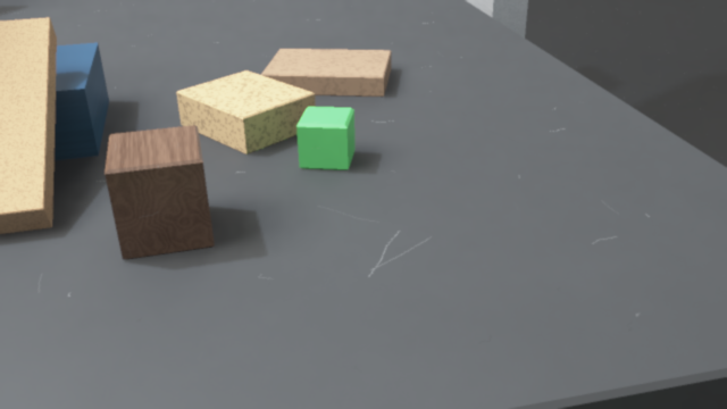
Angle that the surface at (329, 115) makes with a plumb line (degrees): 90 degrees
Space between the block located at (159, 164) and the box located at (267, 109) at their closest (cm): 6.1 centimetres
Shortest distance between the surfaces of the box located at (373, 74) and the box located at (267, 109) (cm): 1.7 centimetres
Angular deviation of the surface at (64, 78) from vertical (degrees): 90 degrees
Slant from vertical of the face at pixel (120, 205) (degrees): 0 degrees
